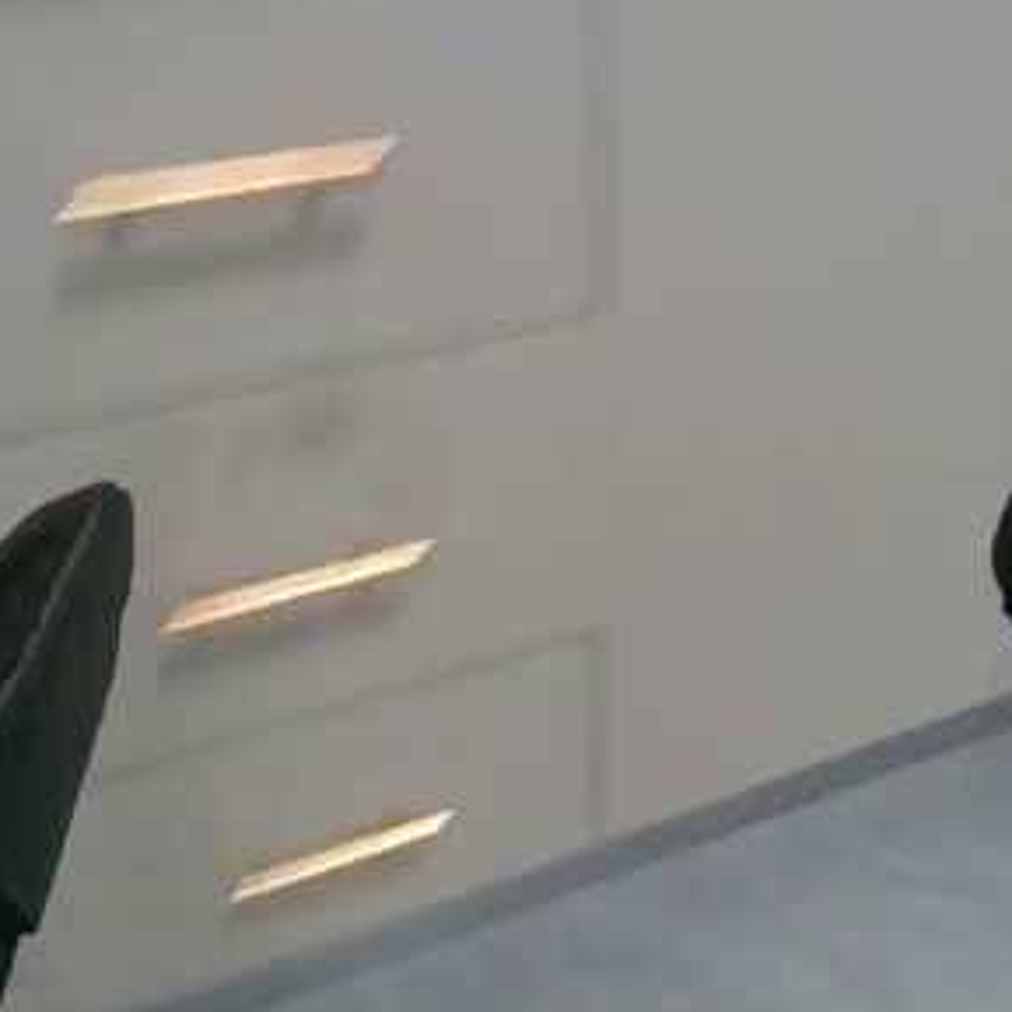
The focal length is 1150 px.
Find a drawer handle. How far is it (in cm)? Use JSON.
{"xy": [320, 166], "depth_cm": 55.7}
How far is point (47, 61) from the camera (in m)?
0.488
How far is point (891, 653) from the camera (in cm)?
94.7
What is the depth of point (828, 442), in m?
0.794
